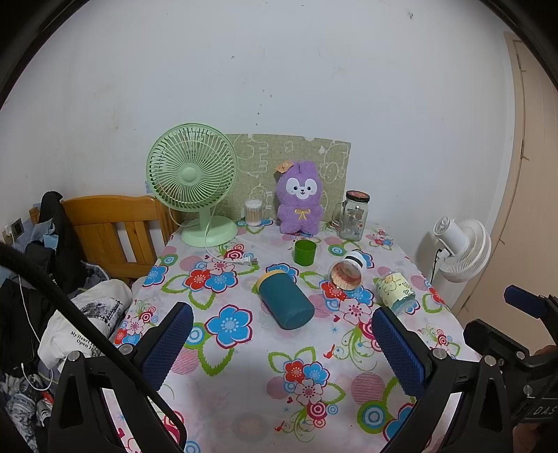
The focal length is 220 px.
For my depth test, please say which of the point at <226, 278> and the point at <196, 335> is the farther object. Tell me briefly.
The point at <226, 278> is farther.

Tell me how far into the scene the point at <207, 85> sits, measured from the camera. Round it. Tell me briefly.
Maybe 19 inches.

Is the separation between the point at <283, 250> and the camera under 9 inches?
No

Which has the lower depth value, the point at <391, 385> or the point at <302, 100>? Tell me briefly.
That's the point at <391, 385>.

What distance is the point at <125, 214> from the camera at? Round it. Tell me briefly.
24 inches or so.

